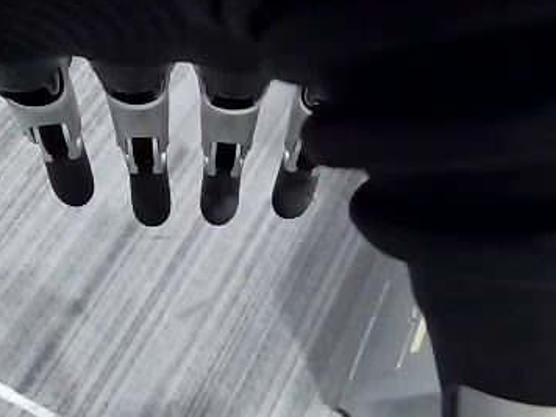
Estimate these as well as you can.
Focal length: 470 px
Q1. How far apart are the surface at 484,22 and the surface at 274,383 in real space, point to point (meters)? No need to be exact.
A1. The surface at 484,22 and the surface at 274,383 sit about 0.55 meters from each other.

Q2. How far are the surface at 249,139 and the surface at 49,202 from each other (meters)? No need to be exact.
A2. The direct distance between the surface at 249,139 and the surface at 49,202 works out to 0.49 meters.

Q3. In terms of distance to the camera, which is greater: the surface at 49,202 or the surface at 74,367?
A3. Between the surface at 49,202 and the surface at 74,367, the one lying at greater depth is the surface at 49,202.

Q4. The surface at 69,124 to the surface at 94,44, how far (meters)? No need to be exact.
A4. The segment joining the surface at 69,124 and the surface at 94,44 has a length of 0.07 meters.

Q5. Which of the surface at 69,124 and the surface at 274,383 is the camera farther from?
A5. Looking at the surface at 69,124 and the surface at 274,383, the one further back is the surface at 274,383.

Q6. Camera-to-surface at 484,22 range (meters)? No need to be exact.
A6. The surface at 484,22 is at a depth of 0.05 meters.

